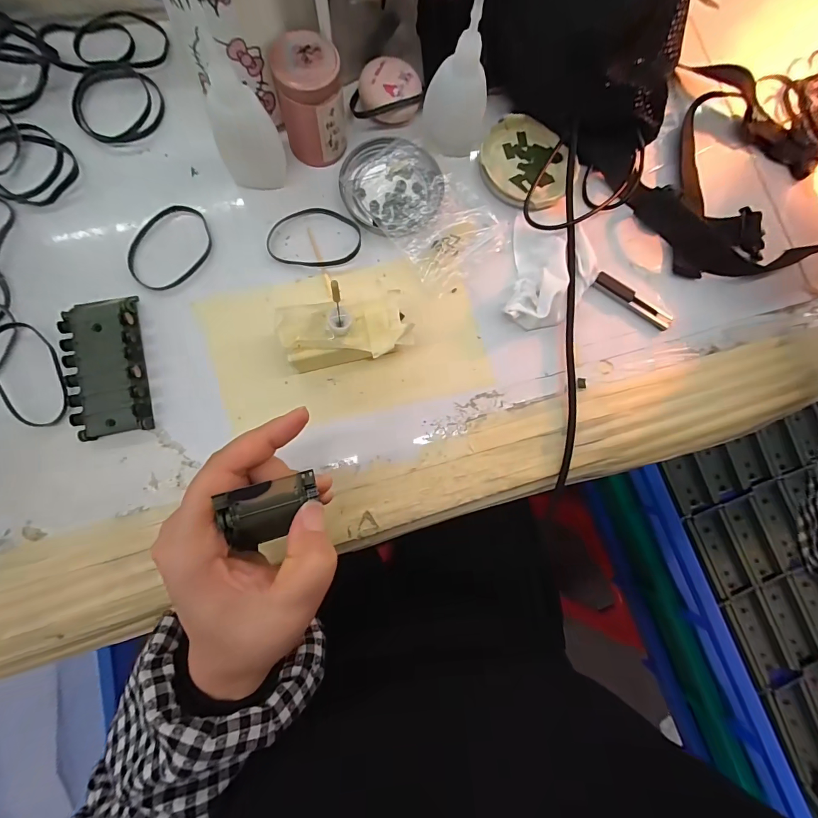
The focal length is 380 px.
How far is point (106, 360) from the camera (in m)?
0.251
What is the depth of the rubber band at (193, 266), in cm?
28.3
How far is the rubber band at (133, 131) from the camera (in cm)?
28.9
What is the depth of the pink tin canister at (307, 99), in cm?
27.1
